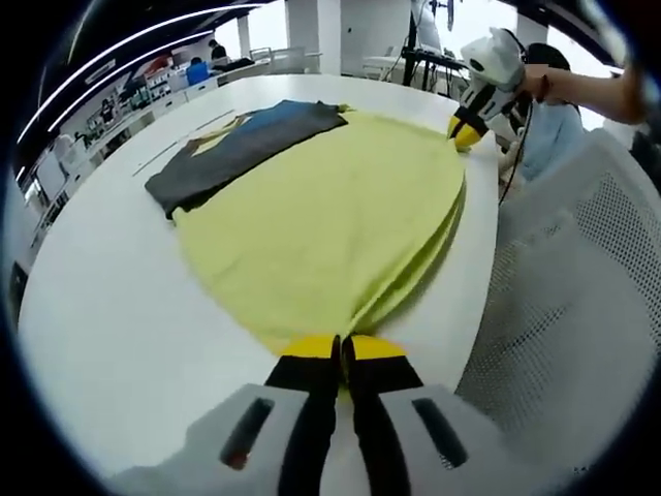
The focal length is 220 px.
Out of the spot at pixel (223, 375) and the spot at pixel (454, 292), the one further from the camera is the spot at pixel (454, 292).
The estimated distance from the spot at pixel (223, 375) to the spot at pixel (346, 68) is 210.9 in.
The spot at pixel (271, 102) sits 16.2 in from the camera.
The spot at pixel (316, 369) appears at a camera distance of 3.1 in.
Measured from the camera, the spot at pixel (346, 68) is 145.8 in away.
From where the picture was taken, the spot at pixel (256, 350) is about 4.4 in away.
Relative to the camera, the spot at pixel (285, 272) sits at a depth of 5.6 in.
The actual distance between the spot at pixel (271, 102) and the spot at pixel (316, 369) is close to 20.7 in.
